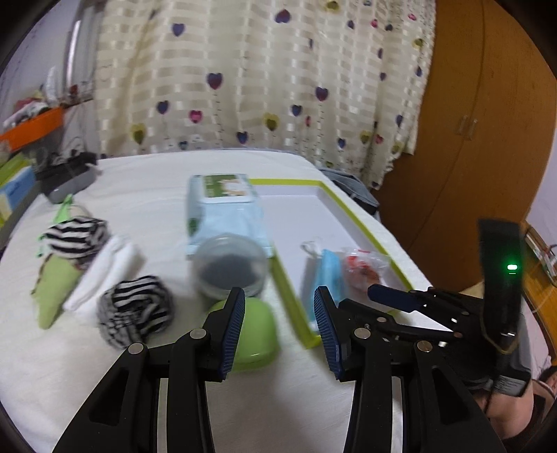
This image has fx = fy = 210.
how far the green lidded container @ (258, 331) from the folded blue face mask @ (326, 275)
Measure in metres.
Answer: 0.117
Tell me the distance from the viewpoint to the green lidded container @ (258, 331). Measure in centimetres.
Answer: 13.7
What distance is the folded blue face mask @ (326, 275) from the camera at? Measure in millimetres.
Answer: 231
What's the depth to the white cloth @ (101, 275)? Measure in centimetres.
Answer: 14.6
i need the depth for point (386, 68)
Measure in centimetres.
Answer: 64.1
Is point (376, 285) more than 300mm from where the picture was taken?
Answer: Nope
